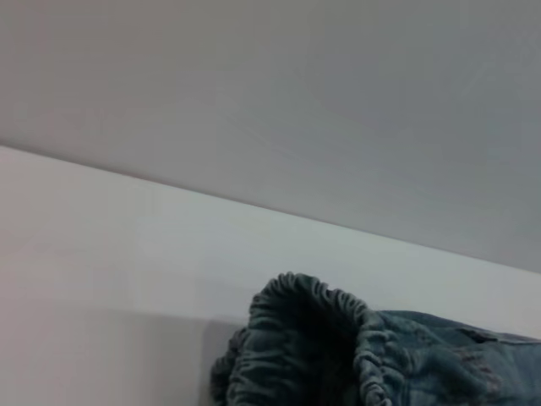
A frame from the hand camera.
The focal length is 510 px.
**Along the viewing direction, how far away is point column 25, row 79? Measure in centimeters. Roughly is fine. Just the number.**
28

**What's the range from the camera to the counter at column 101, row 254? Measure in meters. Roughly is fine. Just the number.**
0.28

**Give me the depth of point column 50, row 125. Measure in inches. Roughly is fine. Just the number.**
12

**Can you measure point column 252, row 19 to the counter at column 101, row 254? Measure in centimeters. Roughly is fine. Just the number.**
15

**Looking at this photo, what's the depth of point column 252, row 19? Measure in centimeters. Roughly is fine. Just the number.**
27

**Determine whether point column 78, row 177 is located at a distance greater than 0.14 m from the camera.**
yes

